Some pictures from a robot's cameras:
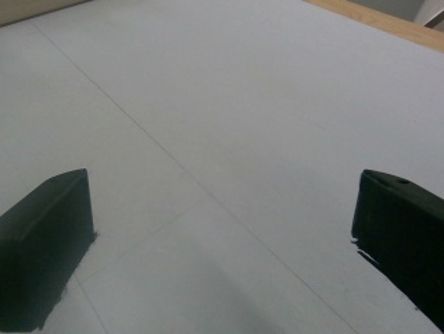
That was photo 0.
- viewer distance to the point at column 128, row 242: 173 mm
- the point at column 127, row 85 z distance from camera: 275 mm
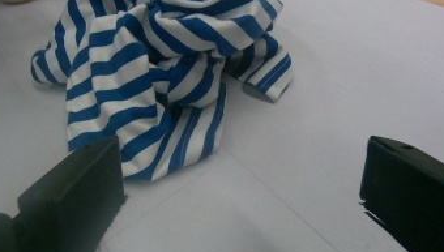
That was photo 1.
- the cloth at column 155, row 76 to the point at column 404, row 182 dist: 143 mm
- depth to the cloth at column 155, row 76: 177 mm
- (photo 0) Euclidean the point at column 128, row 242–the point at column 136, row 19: 302 mm
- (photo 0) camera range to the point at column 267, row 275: 166 mm
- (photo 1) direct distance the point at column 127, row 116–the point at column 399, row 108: 196 mm
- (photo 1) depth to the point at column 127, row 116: 177 mm
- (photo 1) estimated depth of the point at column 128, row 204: 167 mm
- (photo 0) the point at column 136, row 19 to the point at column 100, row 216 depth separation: 181 mm
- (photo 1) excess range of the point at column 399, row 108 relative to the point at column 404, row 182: 139 mm
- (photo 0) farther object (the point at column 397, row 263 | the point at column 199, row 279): the point at column 199, row 279
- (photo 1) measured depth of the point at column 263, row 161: 186 mm
